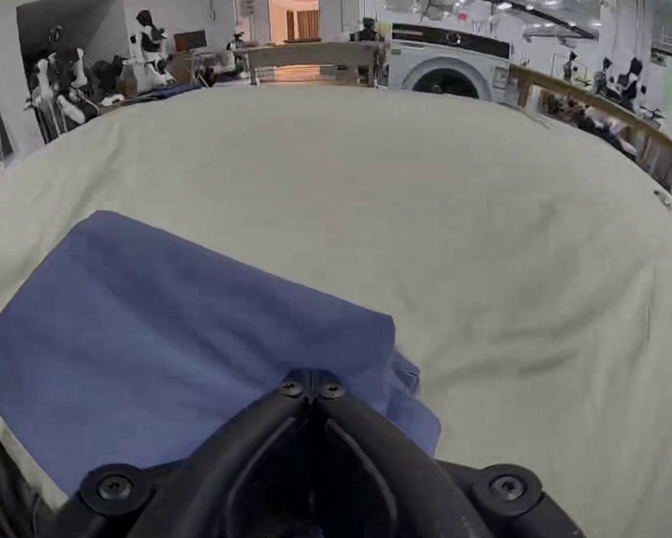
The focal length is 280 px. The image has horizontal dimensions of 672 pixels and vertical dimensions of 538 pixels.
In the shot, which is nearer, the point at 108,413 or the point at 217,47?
the point at 108,413

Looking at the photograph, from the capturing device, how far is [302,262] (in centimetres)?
18.8

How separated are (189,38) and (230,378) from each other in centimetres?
586.4

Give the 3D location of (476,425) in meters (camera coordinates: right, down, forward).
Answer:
(0.068, 0.075, 0.114)

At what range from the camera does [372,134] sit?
0.386 m

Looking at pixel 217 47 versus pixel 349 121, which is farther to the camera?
pixel 217 47

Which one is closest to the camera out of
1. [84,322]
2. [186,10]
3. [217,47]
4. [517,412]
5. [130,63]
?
[517,412]

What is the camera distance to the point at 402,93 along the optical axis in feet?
2.370

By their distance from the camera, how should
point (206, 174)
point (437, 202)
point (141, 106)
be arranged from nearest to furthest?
point (437, 202) → point (206, 174) → point (141, 106)

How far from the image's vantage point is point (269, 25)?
4458 mm

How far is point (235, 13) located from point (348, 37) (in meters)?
3.905

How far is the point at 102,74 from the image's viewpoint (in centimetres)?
254.0

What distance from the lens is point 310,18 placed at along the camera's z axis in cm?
437.8

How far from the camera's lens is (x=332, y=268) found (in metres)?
0.185

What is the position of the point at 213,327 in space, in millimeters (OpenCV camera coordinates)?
(-80, 40, 175)

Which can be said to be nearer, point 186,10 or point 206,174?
point 206,174

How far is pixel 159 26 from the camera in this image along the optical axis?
2.998 metres

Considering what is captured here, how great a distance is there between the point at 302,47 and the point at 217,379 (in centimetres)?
158.3

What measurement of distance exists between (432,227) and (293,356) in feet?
0.477

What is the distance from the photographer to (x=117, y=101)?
6.645 ft

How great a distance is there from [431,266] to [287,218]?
4.64 inches

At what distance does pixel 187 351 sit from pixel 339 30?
21.089 ft

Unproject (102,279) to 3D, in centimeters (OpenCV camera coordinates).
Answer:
(-19.0, 1.2, 18.0)
